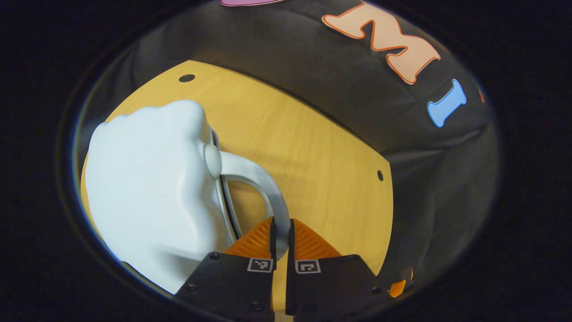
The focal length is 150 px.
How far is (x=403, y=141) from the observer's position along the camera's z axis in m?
0.42

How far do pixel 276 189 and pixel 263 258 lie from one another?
0.08 m

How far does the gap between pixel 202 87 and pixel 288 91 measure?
10.59 inches

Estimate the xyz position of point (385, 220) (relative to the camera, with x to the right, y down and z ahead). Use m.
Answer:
(0.412, 0.263, 0.441)

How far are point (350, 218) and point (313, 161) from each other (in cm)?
21.7

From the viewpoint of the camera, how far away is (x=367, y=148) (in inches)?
20.58

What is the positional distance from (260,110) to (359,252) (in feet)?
1.86

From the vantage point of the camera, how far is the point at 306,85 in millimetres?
363

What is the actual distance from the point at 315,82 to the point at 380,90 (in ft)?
0.65

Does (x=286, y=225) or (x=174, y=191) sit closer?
(x=174, y=191)

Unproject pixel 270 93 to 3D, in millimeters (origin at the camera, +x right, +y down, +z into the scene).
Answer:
(-48, -251, 397)

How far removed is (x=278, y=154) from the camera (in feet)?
1.08

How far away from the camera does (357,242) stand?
33.2 centimetres

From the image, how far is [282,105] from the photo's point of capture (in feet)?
1.30

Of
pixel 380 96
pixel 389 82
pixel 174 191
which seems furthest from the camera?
pixel 380 96

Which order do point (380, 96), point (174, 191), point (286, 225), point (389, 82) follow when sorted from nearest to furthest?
point (174, 191) < point (286, 225) < point (389, 82) < point (380, 96)

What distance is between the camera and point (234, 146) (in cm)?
28.8

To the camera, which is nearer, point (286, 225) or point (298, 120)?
point (286, 225)

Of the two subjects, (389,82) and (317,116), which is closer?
(389,82)

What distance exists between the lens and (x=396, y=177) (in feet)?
1.87

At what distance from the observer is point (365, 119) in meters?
0.42

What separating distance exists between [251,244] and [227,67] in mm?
529

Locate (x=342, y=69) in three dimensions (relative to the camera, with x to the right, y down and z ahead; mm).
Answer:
(150, -288, 280)
